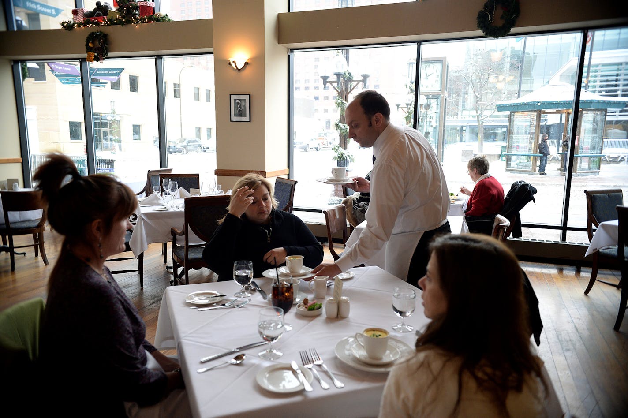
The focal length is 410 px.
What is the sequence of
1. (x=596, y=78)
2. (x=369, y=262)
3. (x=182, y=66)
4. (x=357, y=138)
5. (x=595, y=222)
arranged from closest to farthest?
(x=357, y=138) → (x=369, y=262) → (x=595, y=222) → (x=596, y=78) → (x=182, y=66)

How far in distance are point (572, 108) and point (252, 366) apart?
5432mm

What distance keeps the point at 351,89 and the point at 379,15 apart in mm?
1081

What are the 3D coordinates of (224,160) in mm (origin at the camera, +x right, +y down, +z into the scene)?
(-1316, -712, 6027)

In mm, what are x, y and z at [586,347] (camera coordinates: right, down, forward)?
(1995, 1013, 2996)

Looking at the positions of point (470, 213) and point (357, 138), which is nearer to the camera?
point (357, 138)

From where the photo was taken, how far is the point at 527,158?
538cm

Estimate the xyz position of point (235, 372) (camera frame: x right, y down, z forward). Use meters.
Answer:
(-0.23, 0.47, 1.18)

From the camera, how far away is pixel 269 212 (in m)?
2.36

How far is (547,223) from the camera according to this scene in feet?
17.4

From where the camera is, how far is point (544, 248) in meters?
5.09

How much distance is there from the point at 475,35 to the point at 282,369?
208 inches

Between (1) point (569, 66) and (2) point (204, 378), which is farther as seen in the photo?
(1) point (569, 66)

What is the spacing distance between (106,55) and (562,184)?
708 cm

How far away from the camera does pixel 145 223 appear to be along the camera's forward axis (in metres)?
3.96

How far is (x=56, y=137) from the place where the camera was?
760cm

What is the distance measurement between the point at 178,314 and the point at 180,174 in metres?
4.16

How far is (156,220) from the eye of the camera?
158 inches

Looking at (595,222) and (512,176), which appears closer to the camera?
(595,222)

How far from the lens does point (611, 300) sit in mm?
3883

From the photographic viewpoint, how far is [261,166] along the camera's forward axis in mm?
5797

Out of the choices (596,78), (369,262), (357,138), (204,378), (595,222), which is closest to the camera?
(204,378)

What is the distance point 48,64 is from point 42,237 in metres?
4.20
